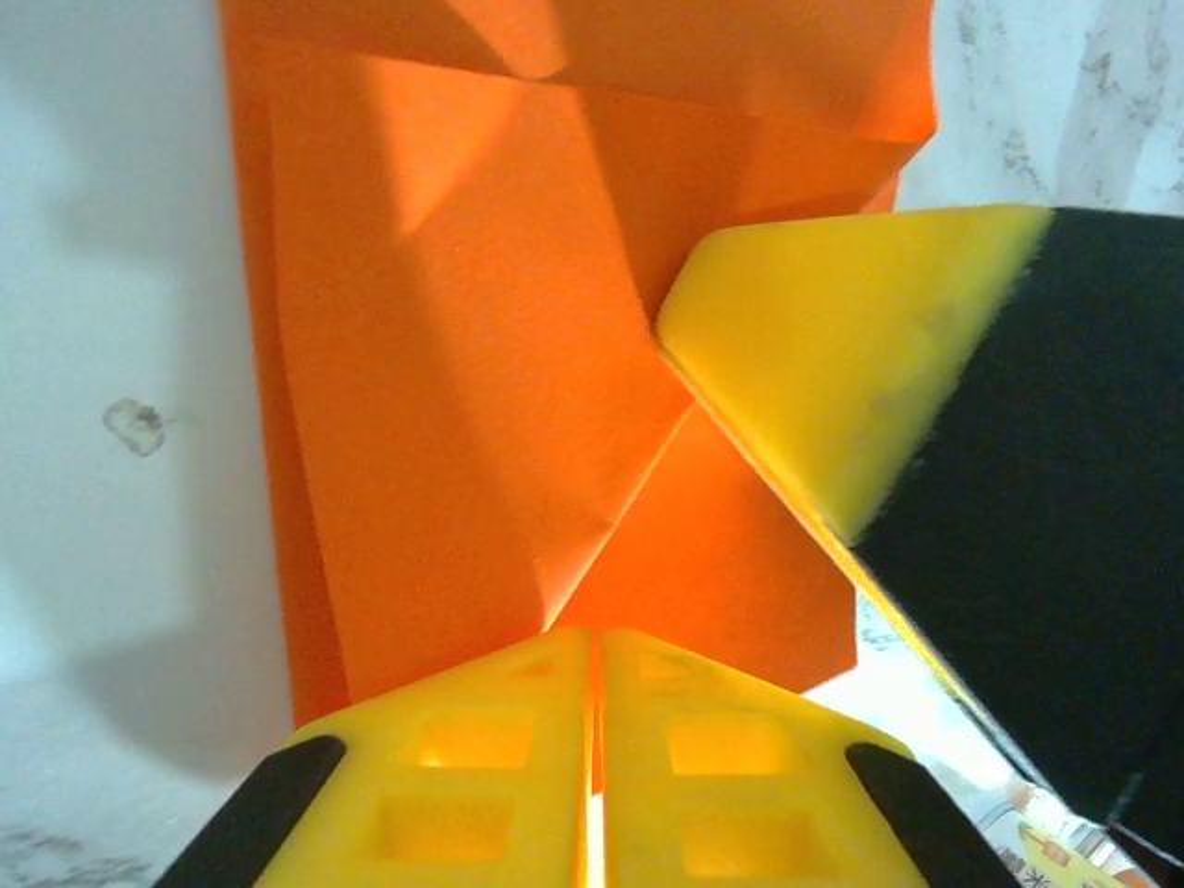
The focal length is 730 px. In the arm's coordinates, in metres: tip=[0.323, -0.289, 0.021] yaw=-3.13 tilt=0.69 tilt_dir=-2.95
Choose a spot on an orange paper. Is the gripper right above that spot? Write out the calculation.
Orange paper: pixel (483, 184)
Going straight down, the gripper lands at: (558, 633)
Gap right in the picture ≈ -0.008 m
Gap up in the picture ≈ 0.060 m
Picture right, in the arm's axes = (cos(yaw), sin(yaw)) = (cos(-3.13), sin(-3.13)) = (-1.000, -0.012)
Picture up, in the arm's axes = (-sin(yaw), cos(yaw)) = (0.012, -1.000)
Move = gap right × picture right + gap up × picture up = -0.008 × (-1.000, -0.012) + 0.060 × (0.012, -1.000) = (0.009, -0.060) m
Target = tip + move = (0.323, -0.289) + (0.009, -0.060) = (0.332, -0.349) m
Length of the move = √(0.009² + (-0.060)²) = 0.061 m
Lined up (within 0.02 m)? 0.061 ≥ 0.02, so no
